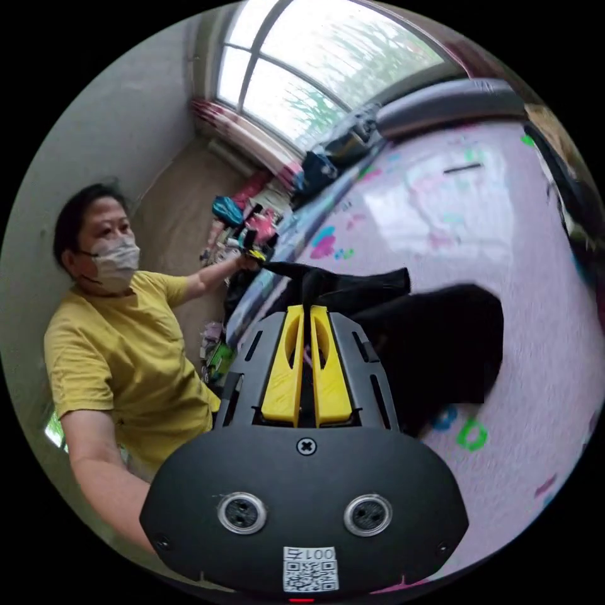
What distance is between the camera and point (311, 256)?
75.7 cm

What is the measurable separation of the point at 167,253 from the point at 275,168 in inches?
82.11

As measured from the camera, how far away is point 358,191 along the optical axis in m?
0.755

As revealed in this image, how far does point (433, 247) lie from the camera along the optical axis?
315 mm

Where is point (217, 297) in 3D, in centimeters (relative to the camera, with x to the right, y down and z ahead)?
(-150.0, -20.6, 279.1)

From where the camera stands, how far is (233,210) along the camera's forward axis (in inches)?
80.14

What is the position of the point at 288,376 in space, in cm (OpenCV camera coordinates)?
(-0.7, 2.8, 7.2)

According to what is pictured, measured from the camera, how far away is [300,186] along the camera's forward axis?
109.4 centimetres

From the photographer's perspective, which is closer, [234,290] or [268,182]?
[234,290]

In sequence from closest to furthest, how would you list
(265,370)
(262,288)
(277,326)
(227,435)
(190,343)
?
(227,435)
(265,370)
(277,326)
(262,288)
(190,343)

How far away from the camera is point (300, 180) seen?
42.37 inches

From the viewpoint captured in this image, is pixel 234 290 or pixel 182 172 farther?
pixel 182 172

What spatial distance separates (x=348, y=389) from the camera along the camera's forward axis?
0.067 m

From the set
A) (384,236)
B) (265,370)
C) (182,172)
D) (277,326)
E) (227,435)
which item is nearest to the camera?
(227,435)

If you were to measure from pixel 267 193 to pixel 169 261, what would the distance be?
6.139 feet

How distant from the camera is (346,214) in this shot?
720mm

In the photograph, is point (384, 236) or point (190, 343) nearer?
point (384, 236)

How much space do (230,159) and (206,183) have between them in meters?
0.527

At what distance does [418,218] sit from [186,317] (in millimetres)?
3341

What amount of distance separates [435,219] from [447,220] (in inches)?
1.37

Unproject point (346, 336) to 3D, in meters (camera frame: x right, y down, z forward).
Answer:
(0.021, 0.014, 0.090)

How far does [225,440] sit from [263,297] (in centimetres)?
86.6

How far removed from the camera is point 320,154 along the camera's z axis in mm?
895
